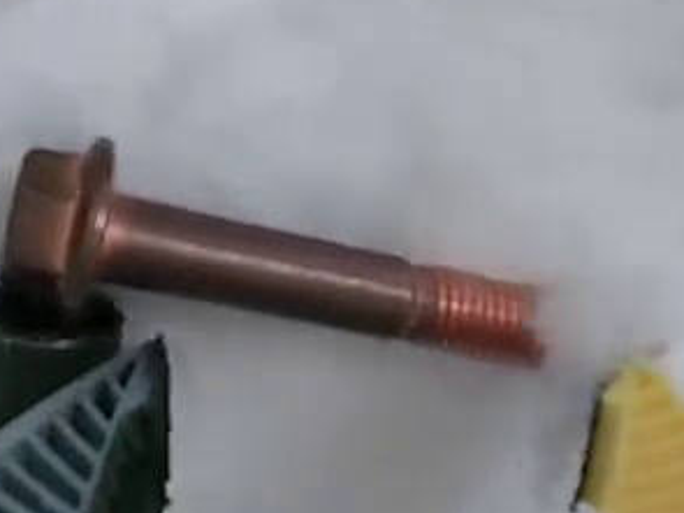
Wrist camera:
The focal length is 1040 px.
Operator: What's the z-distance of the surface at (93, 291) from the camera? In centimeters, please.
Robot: roughly 12.8 cm
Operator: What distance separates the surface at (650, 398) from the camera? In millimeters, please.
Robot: roughly 125 mm
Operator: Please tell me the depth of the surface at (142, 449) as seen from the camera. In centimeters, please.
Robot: roughly 11.6 cm
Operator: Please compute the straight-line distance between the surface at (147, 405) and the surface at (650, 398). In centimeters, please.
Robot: roughly 5.7 cm
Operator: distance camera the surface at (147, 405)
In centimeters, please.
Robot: roughly 11.7 cm
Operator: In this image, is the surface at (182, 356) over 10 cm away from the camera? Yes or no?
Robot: yes
